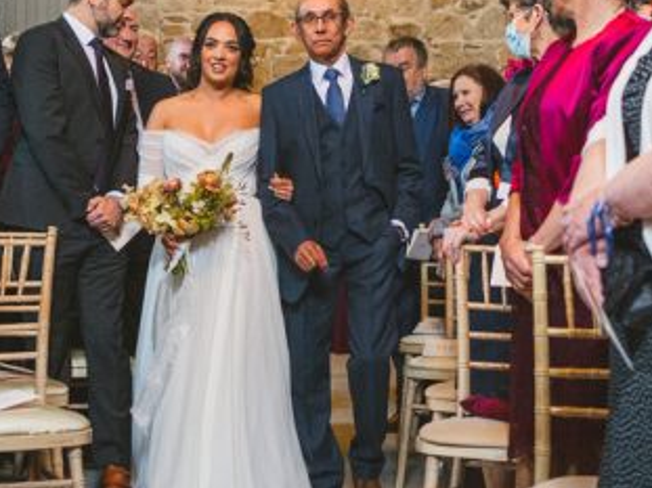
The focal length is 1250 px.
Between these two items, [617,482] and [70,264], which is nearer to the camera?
[617,482]

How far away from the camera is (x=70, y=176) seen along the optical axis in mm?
4693

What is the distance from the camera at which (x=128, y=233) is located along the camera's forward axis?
480 cm

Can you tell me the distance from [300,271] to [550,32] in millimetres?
1311

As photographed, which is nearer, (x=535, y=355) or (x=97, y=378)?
(x=535, y=355)

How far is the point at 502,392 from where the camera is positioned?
14.6ft

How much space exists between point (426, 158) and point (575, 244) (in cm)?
434

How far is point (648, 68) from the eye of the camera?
2142 mm

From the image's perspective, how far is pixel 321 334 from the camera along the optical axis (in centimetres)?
471

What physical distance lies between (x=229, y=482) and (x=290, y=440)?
1.13ft

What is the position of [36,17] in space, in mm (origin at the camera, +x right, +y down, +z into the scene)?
(-2036, -1593, 8684)

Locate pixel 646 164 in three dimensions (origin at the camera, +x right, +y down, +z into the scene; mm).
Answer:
(492, -123, 1955)

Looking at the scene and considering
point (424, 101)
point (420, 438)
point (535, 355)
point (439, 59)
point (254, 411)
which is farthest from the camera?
point (439, 59)

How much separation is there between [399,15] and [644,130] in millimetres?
7374

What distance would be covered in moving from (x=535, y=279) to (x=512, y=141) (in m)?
1.26

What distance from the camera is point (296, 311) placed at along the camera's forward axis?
470 cm

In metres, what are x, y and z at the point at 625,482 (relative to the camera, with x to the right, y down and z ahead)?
(0.49, 0.39, 2.10)

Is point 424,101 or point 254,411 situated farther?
point 424,101

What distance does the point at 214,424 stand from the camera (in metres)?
4.45

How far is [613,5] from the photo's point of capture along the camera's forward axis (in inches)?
122

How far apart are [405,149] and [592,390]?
6.28ft

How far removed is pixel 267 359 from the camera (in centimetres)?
460

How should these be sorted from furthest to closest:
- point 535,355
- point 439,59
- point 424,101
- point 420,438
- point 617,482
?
point 439,59 → point 424,101 → point 420,438 → point 535,355 → point 617,482
